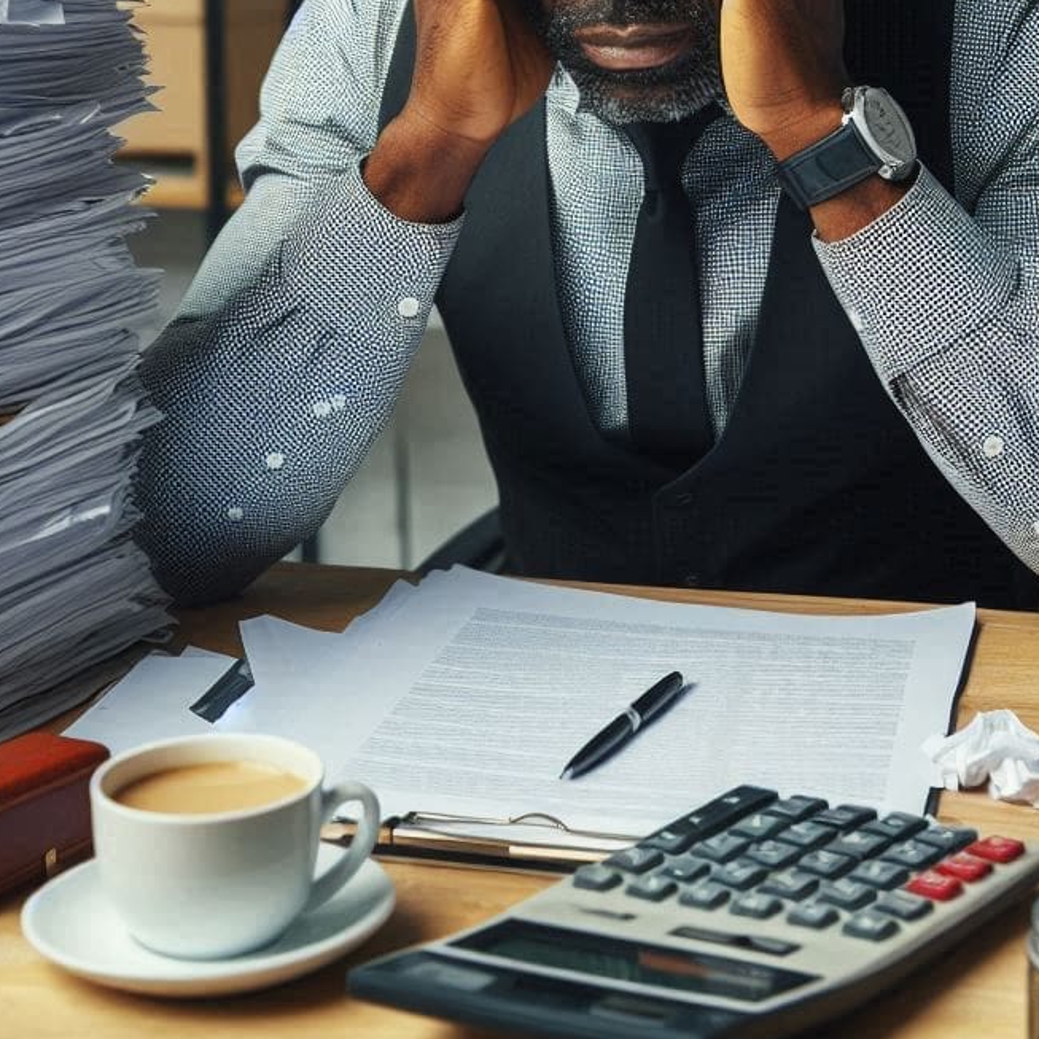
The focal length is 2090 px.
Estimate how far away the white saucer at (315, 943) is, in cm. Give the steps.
Opposite edges: (21, 922), (389, 919)
Actual size across the line of sight ~ 12.3 cm
Size in pixels = sqrt((389 - 21)**2 + (922 - 919)**2) = 368 px
Distance from the camera = focal length * actual size / size in pixels = 2090 * 12.3 / 368 = 69.9 cm
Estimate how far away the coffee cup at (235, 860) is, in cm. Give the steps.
Opposite edges: (92, 842), (375, 842)
Actual size across the line of sight ~ 9.2 cm
Size in pixels = 375 - 92 = 283 px
Distance from the camera = focal length * actual size / size in pixels = 2090 * 9.2 / 283 = 67.9 cm
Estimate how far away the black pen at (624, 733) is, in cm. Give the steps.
Opposite edges: (564, 780), (683, 676)
Actual size across the line of sight ~ 6.8 cm
Size in pixels = sqrt((683 - 564)**2 + (780 - 676)**2) = 158 px
Distance from the camera = focal length * actual size / size in pixels = 2090 * 6.8 / 158 = 89.9 cm
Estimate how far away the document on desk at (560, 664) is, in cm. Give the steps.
Opposite edges: (250, 673), (950, 725)
Actual size across the line of sight ~ 31.3 cm
Size in pixels = sqrt((950 - 250)**2 + (725 - 673)**2) = 702 px
Distance from the camera = focal length * actual size / size in pixels = 2090 * 31.3 / 702 = 93.2 cm
